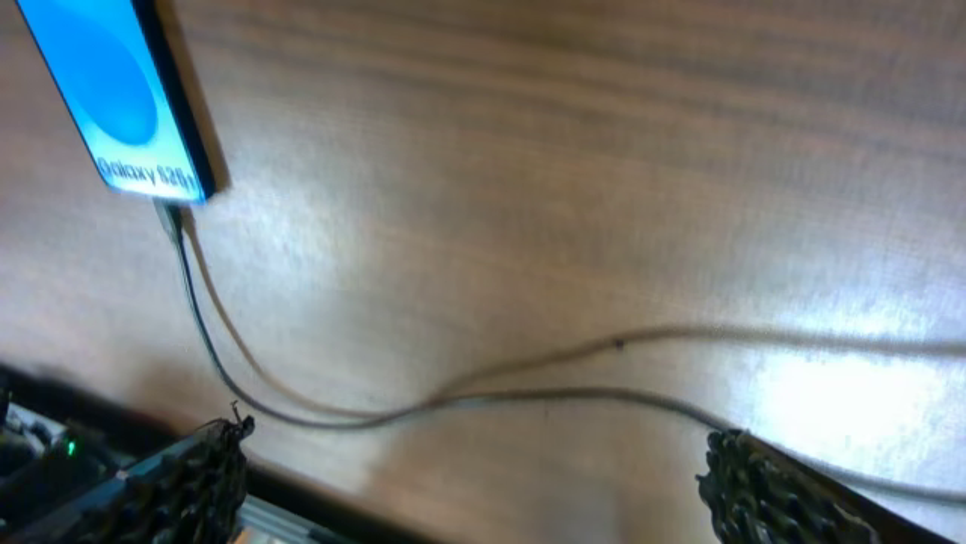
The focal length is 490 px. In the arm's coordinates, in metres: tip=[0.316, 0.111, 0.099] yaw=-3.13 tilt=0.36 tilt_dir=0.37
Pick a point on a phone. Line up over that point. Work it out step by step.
Phone: pixel (98, 37)
Going straight down, the gripper lands at: (577, 220)
Gap right in the image ≈ -0.209 m
Gap up in the image ≈ 0.056 m
Image right, in the arm's axes = (cos(yaw), sin(yaw)) = (cos(-3.13), sin(-3.13)) = (-1.000, -0.012)
Image up, in the arm's axes = (-sin(yaw), cos(yaw)) = (0.012, -1.000)
Move = gap right × image right + gap up × image up = -0.209 × (-1.000, -0.012) + 0.056 × (0.012, -1.000) = (0.210, -0.053) m
Goal = tip + move = (0.316, 0.111) + (0.210, -0.053) = (0.526, 0.058) m
Length of the move = √(0.210² + (-0.053)²) = 0.217 m
Lined up already (within 0.02 m)? 0.217 ≥ 0.02, so no
